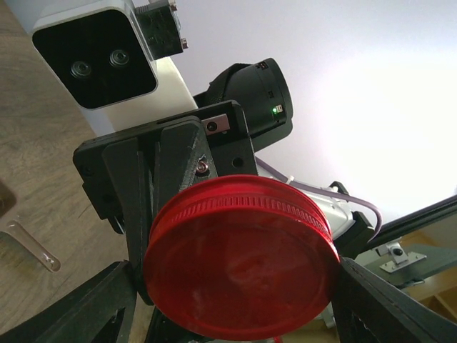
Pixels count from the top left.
fingertip move to the round red lid at (241,264) (L/R, U/D, F/B) ... 0.002 m right, 0.012 m up and 0.008 m back.
